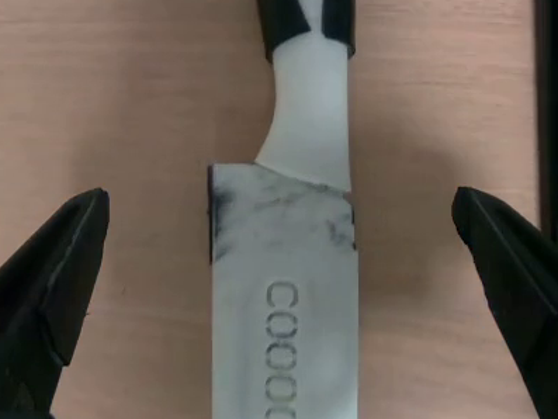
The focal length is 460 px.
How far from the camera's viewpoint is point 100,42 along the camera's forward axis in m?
0.170

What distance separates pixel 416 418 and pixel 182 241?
10.3 centimetres

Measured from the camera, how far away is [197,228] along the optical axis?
0.168m

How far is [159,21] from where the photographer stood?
0.170 metres

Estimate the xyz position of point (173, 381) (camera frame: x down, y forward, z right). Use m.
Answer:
(0.061, 0.161, -0.038)

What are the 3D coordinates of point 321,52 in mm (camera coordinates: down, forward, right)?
(-50, 147, 13)

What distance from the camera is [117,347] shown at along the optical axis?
16.3 cm

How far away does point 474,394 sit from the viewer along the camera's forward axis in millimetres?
163

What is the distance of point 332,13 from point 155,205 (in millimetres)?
91

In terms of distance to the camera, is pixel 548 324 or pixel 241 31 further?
pixel 241 31

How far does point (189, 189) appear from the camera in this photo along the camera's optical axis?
0.170 metres

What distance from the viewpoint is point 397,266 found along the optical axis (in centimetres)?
16.9

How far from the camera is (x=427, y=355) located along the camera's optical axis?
0.164 metres

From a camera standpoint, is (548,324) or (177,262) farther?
(177,262)

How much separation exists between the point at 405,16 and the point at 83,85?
122 millimetres

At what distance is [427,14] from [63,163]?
0.146 metres

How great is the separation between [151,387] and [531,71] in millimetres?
176

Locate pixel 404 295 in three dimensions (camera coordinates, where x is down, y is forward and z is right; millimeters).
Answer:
(31, 167, 44)

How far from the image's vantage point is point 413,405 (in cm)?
16.2

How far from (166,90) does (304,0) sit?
0.195 feet

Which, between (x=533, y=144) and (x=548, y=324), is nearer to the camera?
(x=548, y=324)
